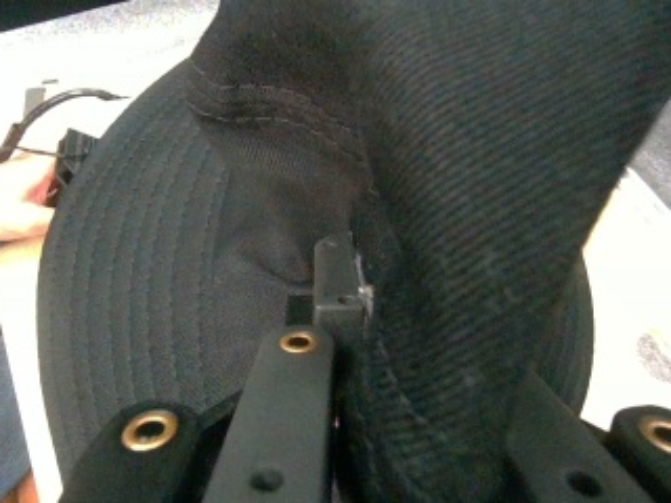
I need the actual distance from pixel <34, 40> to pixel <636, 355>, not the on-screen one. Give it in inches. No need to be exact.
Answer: 58 inches
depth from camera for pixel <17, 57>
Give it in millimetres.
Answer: Its depth is about 1146 millimetres.
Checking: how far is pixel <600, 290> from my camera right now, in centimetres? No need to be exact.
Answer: 45 centimetres, roughly.
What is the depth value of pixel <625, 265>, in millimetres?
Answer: It's 464 millimetres away.
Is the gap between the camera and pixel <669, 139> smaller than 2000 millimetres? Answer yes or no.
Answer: Yes.
